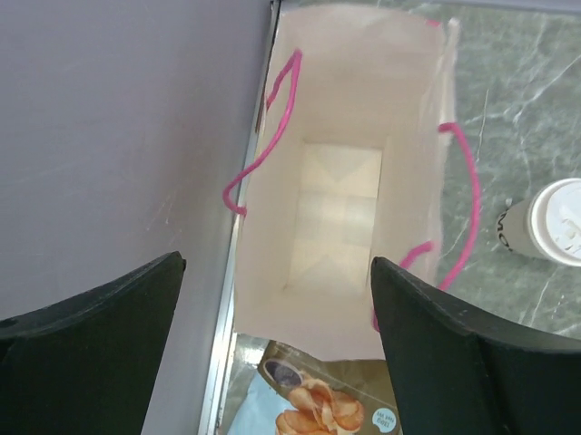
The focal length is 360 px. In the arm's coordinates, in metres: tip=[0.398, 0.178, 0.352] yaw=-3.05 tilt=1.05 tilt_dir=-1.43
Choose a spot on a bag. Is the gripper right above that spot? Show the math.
Bag: pixel (346, 192)
Going straight down, the gripper lands at: (307, 274)
Offset right in the picture ≈ 0.053 m
Offset up in the picture ≈ 0.111 m
Picture right, in the arm's axes = (cos(yaw), sin(yaw)) = (cos(-3.05), sin(-3.05)) = (-0.996, -0.091)
Picture up, in the arm's axes = (-sin(yaw), cos(yaw)) = (0.091, -0.996)
Move = offset right × picture right + offset up × picture up = 0.053 × (-0.996, -0.091) + 0.111 × (0.091, -0.996) = (-0.043, -0.115) m
Goal = tip + move = (0.398, 0.178) + (-0.043, -0.115) = (0.355, 0.063) m
Distance to move = √((-0.043)² + (-0.115)²) = 0.123 m
Lined up (within 0.02 m)? 0.123 ≥ 0.02, so no
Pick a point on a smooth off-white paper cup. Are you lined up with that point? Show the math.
Smooth off-white paper cup: pixel (539, 227)
Going straight down, the gripper lands at: (307, 274)
Offset right in the picture ≈ 0.235 m
Offset up in the picture ≈ 0.046 m
Picture right, in the arm's axes = (cos(yaw), sin(yaw)) = (cos(-3.05), sin(-3.05)) = (-0.996, -0.091)
Picture up, in the arm's axes = (-sin(yaw), cos(yaw)) = (0.091, -0.996)
Move = offset right × picture right + offset up × picture up = 0.235 × (-0.996, -0.091) + 0.046 × (0.091, -0.996) = (-0.230, -0.067) m
Goal = tip + move = (0.398, 0.178) + (-0.230, -0.067) = (0.168, 0.111) m
Distance to move = √((-0.230)² + (-0.067)²) = 0.240 m
Lined up (within 0.02 m)? 0.240 ≥ 0.02, so no
